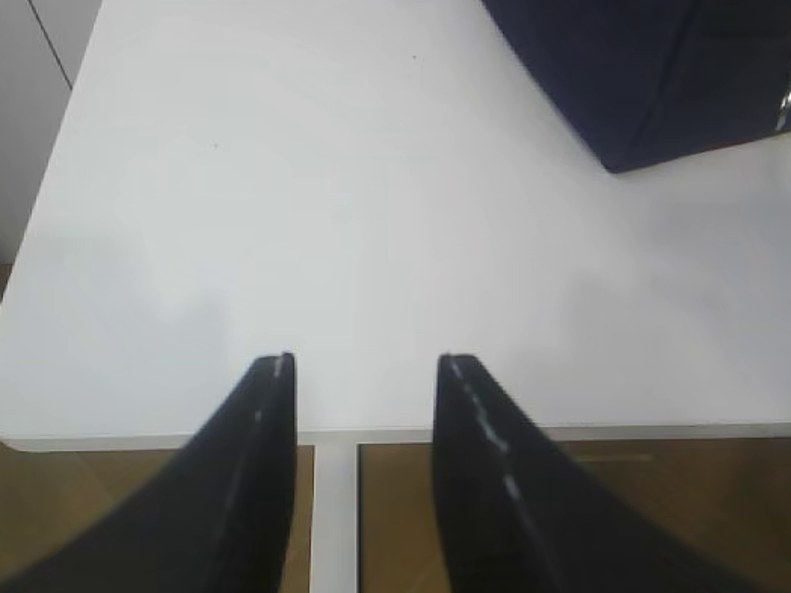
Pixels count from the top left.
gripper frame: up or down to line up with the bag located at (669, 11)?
Go up.
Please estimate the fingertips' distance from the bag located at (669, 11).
Distance is 287 millimetres.
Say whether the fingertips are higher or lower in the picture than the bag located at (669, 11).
The fingertips are lower in the picture.
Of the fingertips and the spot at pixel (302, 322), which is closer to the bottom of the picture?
The fingertips are nearer the bottom of the picture than the spot at pixel (302, 322).
